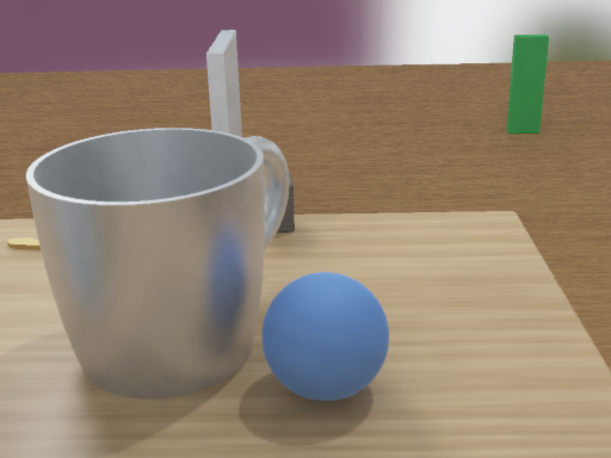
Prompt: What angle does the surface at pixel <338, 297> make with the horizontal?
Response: 25 degrees

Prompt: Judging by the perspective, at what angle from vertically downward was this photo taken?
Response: 66 degrees

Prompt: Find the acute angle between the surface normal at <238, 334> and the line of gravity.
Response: 80 degrees

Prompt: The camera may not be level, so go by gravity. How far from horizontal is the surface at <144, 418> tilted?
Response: 0 degrees

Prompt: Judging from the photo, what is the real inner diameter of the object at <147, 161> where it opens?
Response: 7.0 centimetres

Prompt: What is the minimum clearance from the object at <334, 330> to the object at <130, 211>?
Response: 0.7 centimetres

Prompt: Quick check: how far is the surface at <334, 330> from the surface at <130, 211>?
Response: 6.7 centimetres

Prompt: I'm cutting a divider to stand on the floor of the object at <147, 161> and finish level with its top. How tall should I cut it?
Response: 6.8 centimetres

